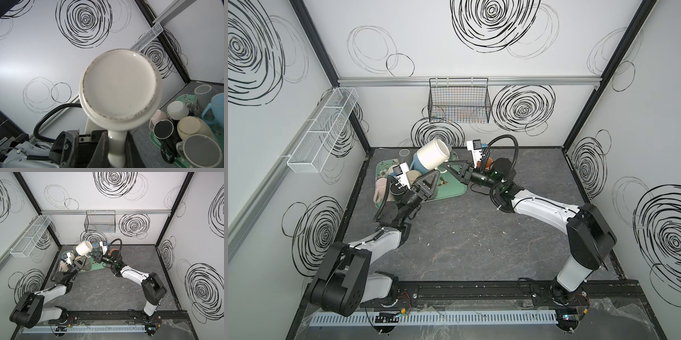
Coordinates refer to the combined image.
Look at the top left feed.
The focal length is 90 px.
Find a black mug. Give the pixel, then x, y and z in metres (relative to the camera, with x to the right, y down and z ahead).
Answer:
(164, 129), at (0.198, 0.159, 0.344)

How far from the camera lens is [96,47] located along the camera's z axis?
577 mm

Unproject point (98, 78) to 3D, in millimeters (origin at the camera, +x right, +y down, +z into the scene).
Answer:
(-12, -5, 86)

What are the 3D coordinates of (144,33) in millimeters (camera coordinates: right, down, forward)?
(209, -298, 586)

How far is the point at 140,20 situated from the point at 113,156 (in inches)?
26.99

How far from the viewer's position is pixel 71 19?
0.548m

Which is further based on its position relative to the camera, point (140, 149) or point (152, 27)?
point (152, 27)

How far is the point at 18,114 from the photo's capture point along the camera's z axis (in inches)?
23.10

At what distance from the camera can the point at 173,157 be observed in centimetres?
32.6

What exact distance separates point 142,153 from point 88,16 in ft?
2.451

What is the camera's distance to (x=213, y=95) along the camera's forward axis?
1.050ft

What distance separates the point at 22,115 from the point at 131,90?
0.770m

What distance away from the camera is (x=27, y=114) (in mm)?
591

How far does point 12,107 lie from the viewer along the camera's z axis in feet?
1.902

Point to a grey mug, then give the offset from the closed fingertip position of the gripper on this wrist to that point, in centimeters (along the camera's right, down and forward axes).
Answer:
(201, 149), offset (21.3, 9.9, 12.3)

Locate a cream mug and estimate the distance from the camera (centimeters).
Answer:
(191, 128), 28.3 centimeters

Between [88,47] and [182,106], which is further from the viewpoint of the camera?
[88,47]

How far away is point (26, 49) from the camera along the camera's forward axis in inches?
21.55

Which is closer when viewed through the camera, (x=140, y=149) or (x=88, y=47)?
(x=140, y=149)

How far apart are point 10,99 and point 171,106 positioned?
0.861 meters
